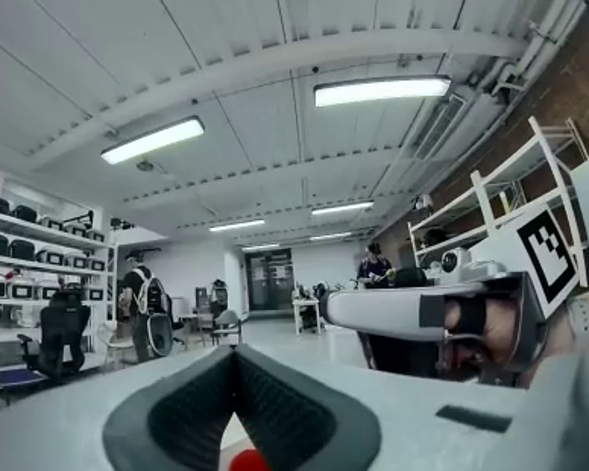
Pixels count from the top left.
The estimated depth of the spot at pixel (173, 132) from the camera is 69.5 in.
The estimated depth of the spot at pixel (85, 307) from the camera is 60.6 in.
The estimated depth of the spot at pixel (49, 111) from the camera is 50.2 in.
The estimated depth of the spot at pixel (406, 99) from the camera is 94.2 in.
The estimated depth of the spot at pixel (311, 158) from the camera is 135.3 in.
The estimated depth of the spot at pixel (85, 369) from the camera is 77.4 in.
